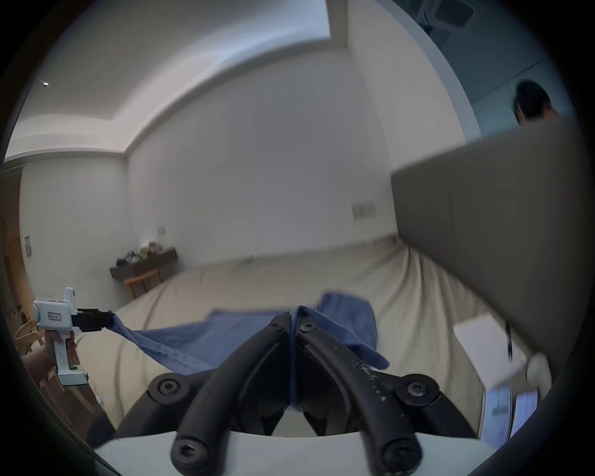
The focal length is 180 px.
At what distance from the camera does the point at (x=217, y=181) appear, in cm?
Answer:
Roughly 146.1 cm from the viewpoint.
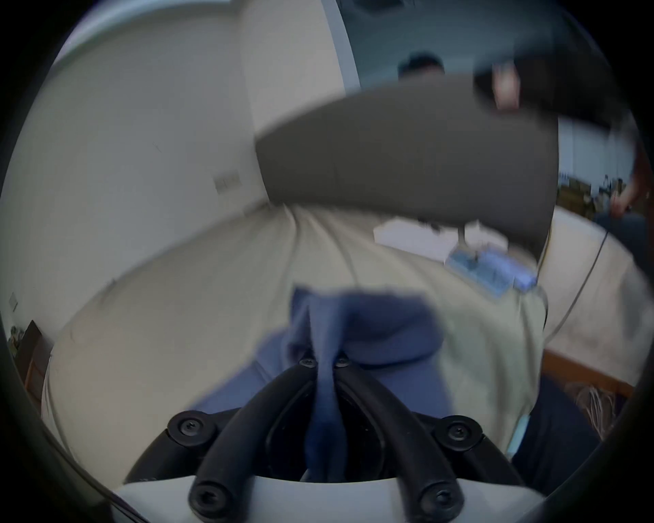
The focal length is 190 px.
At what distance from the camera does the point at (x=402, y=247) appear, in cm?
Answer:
Roughly 45.7 cm from the viewpoint.
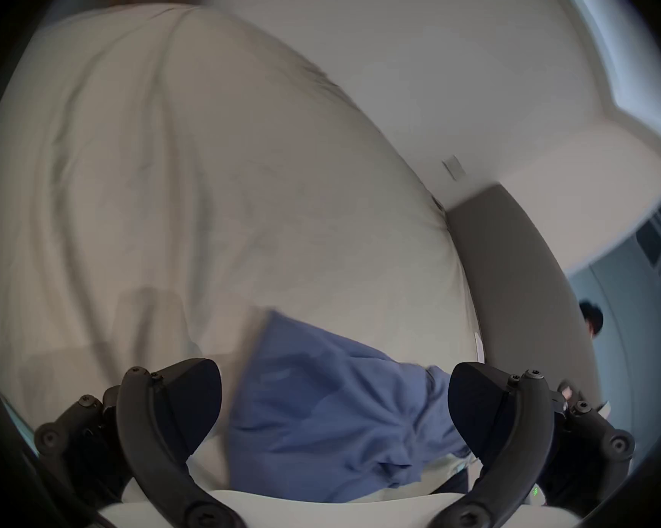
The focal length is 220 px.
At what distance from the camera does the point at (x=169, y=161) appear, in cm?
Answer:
Roughly 15.9 cm from the viewpoint.
